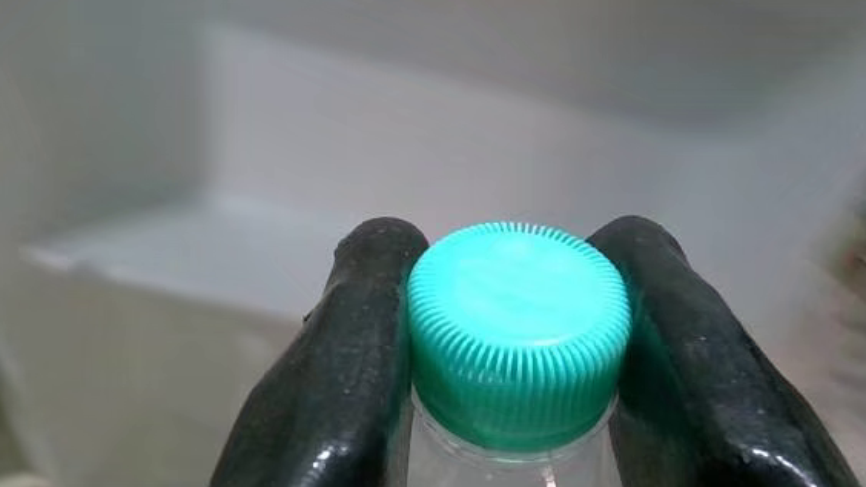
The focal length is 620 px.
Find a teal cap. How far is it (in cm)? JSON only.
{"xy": [519, 312], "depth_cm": 7.5}
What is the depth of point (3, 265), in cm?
30.3
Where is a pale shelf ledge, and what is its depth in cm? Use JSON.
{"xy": [240, 254], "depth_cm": 32.2}
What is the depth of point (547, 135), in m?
0.293
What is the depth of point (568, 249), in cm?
8.6
